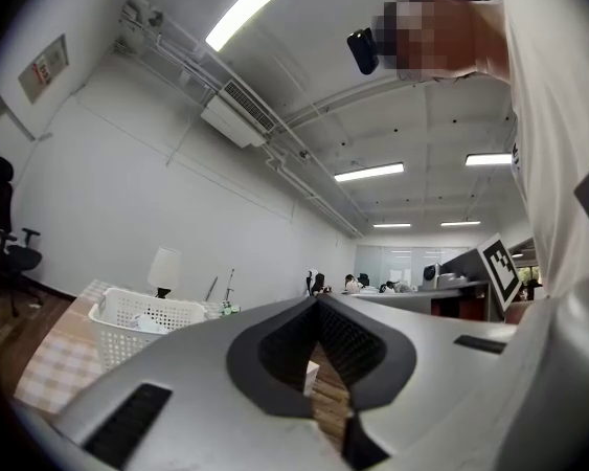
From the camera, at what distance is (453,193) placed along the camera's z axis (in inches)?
109.04

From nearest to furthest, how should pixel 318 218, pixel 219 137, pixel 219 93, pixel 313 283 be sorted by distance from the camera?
pixel 219 93, pixel 219 137, pixel 313 283, pixel 318 218

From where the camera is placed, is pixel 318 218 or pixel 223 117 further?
pixel 318 218

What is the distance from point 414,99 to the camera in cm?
131.9

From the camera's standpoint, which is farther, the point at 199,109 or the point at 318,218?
the point at 318,218

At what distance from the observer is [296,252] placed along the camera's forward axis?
3.562 m

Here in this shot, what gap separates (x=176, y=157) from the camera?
1.720m

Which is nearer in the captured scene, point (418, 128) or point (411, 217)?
point (418, 128)

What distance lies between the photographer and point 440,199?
10.514 feet

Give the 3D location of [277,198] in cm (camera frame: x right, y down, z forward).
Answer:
(-33.9, -73.8, 310.6)

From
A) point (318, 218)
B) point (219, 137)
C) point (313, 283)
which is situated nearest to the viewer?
point (219, 137)

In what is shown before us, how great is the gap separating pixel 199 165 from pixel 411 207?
4.978 m

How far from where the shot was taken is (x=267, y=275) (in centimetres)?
296.8

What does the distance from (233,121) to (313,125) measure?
4.225 ft

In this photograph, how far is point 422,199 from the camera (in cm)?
342.8

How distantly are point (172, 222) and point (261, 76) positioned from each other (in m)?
2.201

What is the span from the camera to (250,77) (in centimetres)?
150.7

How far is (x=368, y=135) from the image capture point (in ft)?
7.178

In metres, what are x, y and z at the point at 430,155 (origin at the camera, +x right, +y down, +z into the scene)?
(2.506, -1.454, 2.110)

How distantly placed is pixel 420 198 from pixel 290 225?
3502 mm

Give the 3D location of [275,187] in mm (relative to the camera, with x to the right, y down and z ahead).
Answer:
(-380, -938, 3047)

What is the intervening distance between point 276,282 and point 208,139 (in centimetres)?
276.9

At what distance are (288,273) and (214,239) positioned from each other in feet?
5.599
